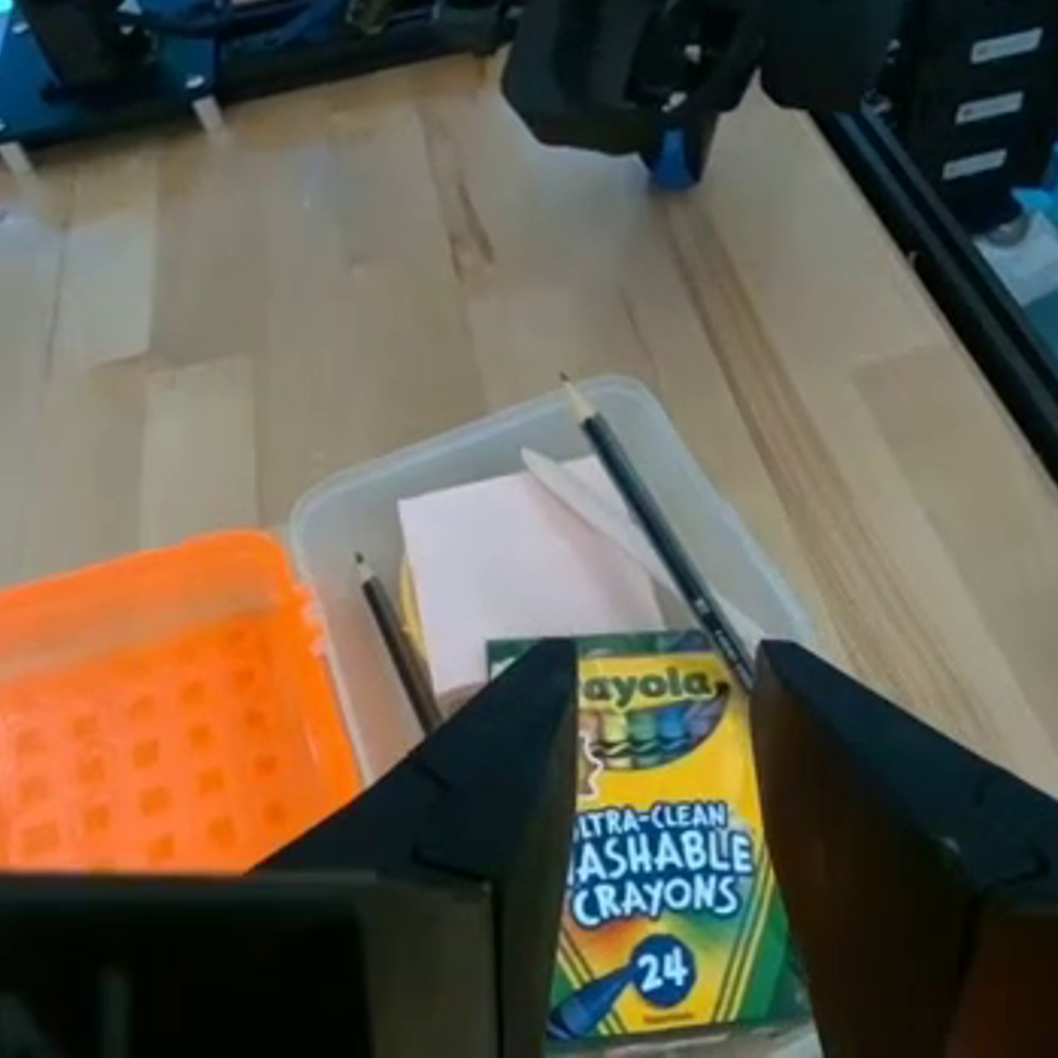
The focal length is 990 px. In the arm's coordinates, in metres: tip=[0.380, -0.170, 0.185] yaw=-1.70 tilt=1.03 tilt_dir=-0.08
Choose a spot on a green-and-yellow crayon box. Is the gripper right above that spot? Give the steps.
Green-and-yellow crayon box: pixel (656, 847)
Going straight down, the gripper lands at: (679, 1020)
Gap right in the picture ~ -0.004 m
Gap up in the picture ~ 0.039 m
Picture right, in the arm's axes = (cos(yaw), sin(yaw)) = (cos(-1.70), sin(-1.70)) = (-0.129, -0.992)
Picture up, in the arm's axes = (-sin(yaw), cos(yaw)) = (0.992, -0.129)
Move = gap right * picture right + gap up * picture up = -0.004 * (-0.129, -0.992) + 0.039 * (0.992, -0.129) = (0.039, -0.001) m
Goal = tip + move = (0.380, -0.170) + (0.039, -0.001) = (0.419, -0.171) m
Distance to move = sqrt(0.039**2 + (-0.001)**2) = 0.039 m
Lined up (within 0.02 m)? 0.039 >= 0.02, so no
